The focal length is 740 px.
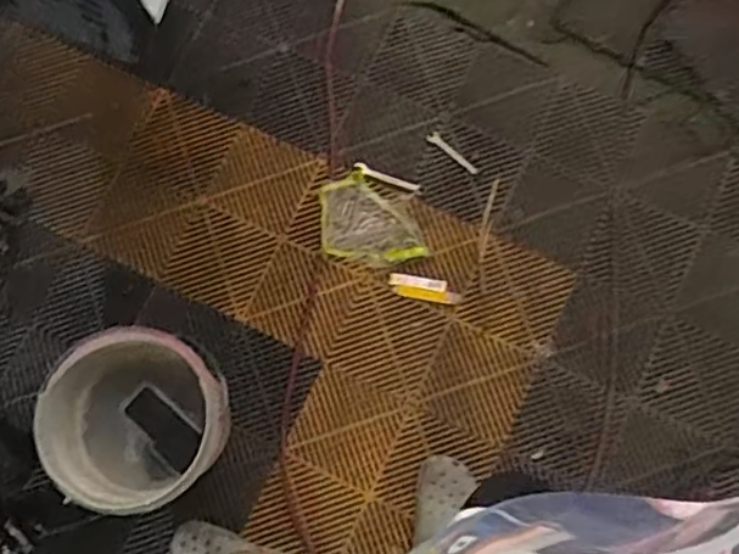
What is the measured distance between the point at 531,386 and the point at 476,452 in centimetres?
17.3

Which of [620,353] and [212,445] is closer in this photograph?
[212,445]

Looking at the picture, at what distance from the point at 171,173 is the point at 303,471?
27.52 inches

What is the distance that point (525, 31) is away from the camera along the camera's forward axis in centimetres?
167.9

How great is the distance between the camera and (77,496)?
1.153 meters

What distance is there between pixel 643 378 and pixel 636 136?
518 millimetres

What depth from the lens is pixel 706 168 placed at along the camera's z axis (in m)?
1.600

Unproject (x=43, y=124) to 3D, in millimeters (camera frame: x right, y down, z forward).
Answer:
(-784, -365, 1745)

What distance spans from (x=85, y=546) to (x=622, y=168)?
4.469 ft

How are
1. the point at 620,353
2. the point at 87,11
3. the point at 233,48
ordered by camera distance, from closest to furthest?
the point at 87,11
the point at 620,353
the point at 233,48

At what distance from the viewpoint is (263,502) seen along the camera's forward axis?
4.690ft

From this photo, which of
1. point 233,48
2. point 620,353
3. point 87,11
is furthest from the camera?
point 233,48

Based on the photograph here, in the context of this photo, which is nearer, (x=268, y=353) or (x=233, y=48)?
(x=268, y=353)

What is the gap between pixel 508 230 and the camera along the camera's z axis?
156.8 centimetres

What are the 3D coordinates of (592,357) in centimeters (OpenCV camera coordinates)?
(44.9, 16.3, 151.8)

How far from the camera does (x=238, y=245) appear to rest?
5.126 feet

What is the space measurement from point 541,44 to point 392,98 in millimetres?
360

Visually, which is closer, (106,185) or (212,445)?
(212,445)

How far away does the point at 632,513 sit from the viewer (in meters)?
0.422

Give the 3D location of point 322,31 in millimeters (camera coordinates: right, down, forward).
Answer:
(-112, -567, 1721)

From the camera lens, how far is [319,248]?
61.44 inches

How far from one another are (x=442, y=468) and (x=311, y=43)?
99.9 centimetres

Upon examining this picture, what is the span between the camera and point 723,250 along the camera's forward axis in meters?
1.550
